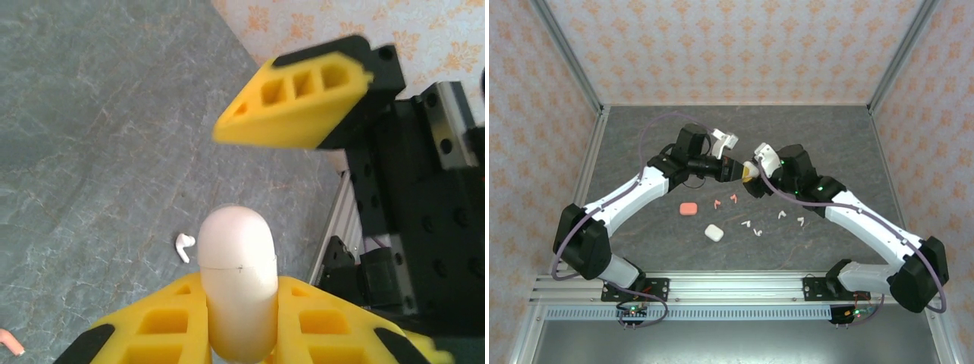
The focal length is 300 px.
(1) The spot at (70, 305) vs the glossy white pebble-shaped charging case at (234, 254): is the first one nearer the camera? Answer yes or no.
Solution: no
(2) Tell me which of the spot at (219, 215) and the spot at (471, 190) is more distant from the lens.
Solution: spot at (471, 190)
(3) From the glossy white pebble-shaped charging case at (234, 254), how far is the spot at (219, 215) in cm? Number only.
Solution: 1.2
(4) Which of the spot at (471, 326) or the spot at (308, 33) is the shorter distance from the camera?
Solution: spot at (471, 326)
